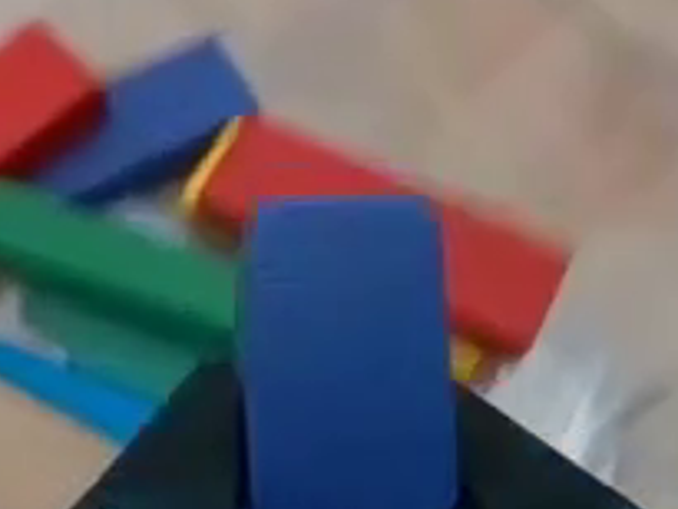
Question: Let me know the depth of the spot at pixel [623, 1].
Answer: 28.9 cm

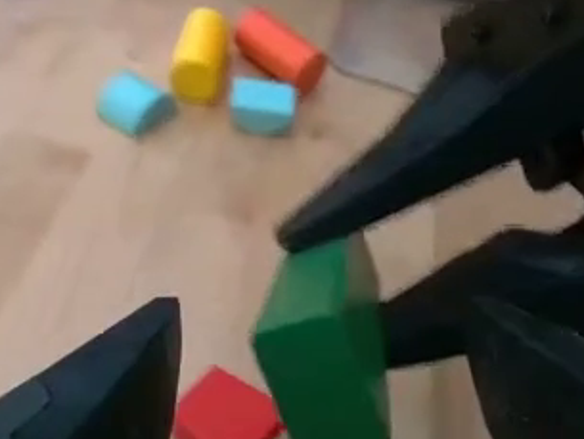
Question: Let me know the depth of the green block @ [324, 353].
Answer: 9.3 cm

